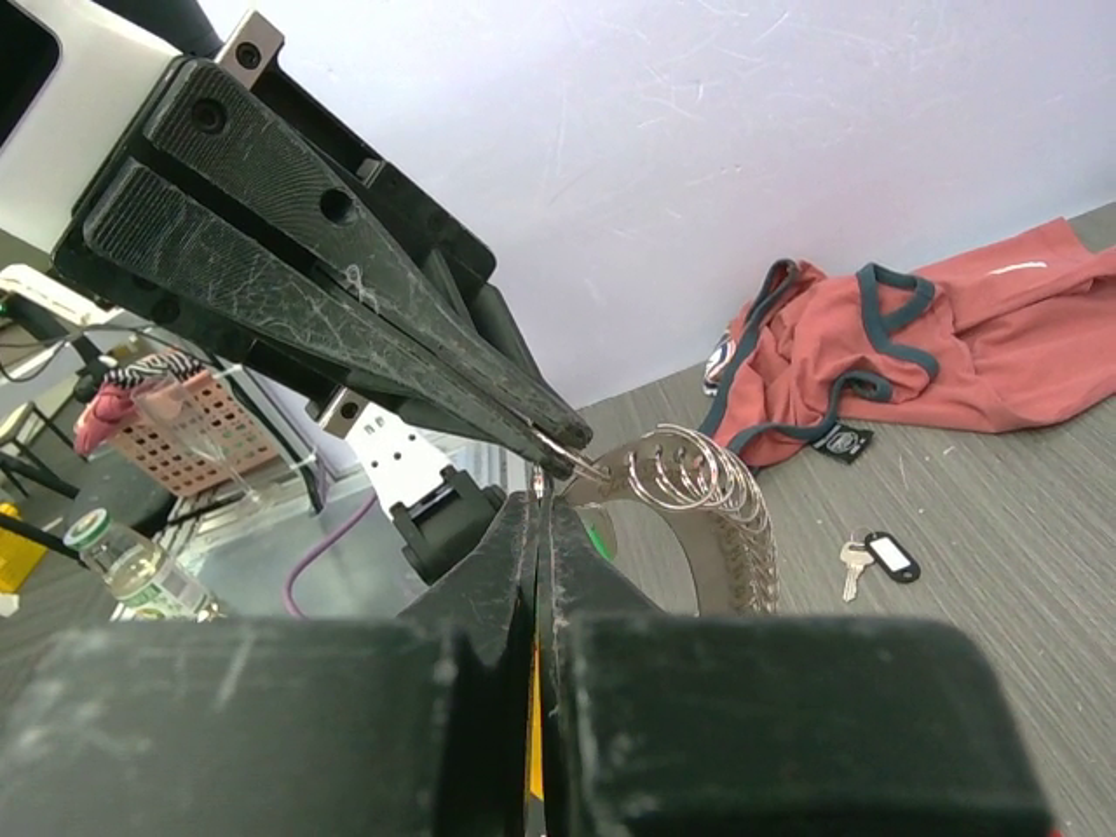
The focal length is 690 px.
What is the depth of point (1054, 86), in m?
0.67
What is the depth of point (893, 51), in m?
0.64
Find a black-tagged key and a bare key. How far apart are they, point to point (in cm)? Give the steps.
Black-tagged key: pixel (893, 558), depth ≈ 48.6 cm
Bare key: pixel (855, 557), depth ≈ 50.3 cm
Offset in the image plane ≈ 2.0 cm
Depth offset = 50.3 − 48.6 = 1.7 cm
Distance = √(offset in the image plane² + depth offset²) = √(2.0² + 1.7²) = 2.6 cm
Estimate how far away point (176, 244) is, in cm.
15.1
